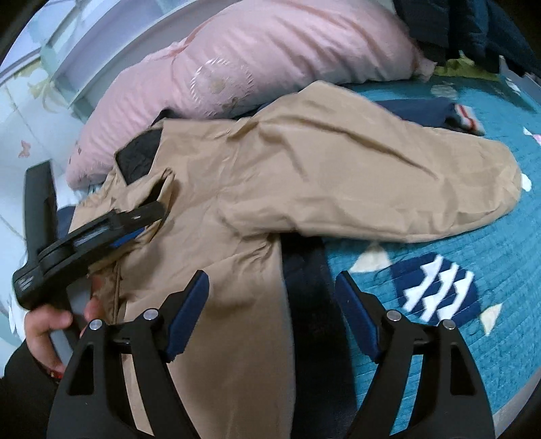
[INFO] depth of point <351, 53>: 24.0 cm
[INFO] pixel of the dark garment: <304, 270>
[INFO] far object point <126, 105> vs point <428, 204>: point <126, 105>
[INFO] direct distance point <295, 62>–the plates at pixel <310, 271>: plates not visible
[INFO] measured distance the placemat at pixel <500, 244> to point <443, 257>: not in frame
